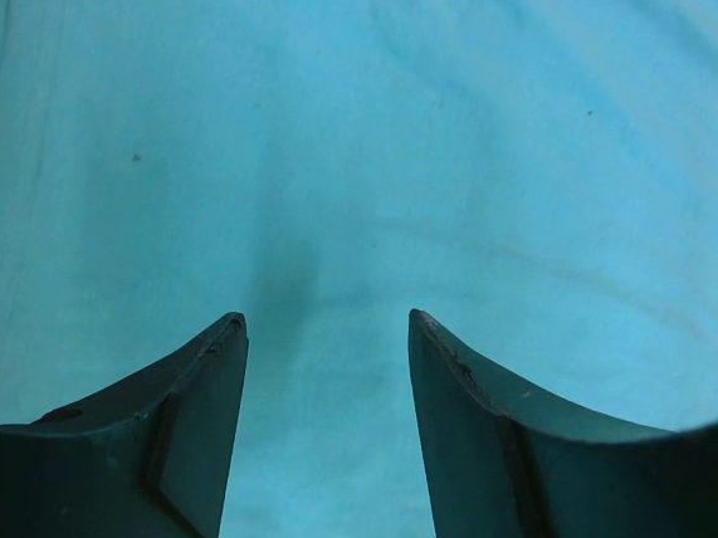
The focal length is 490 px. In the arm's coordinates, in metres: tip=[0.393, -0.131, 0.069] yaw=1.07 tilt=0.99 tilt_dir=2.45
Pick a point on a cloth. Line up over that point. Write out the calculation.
Cloth: at (322, 147)
Where the gripper would land: (295, 319)
Gap right in the image ≈ 0.010 m
Gap up in the image ≈ 0.069 m
Image right, in the arm's axes = (cos(yaw), sin(yaw)) = (cos(1.07), sin(1.07)) = (0.480, 0.877)
Image up, in the arm's axes = (-sin(yaw), cos(yaw)) = (-0.877, 0.480)
Move = gap right × image right + gap up × image up = 0.010 × (0.480, 0.877) + 0.069 × (-0.877, 0.480) = (-0.056, 0.042) m
Goal = tip + move = (0.393, -0.131) + (-0.056, 0.042) = (0.337, -0.089) m
Length of the move = √((-0.056)² + 0.042²) = 0.070 m
Lined up already (within 0.02 m)? 0.070 ≥ 0.02, so no
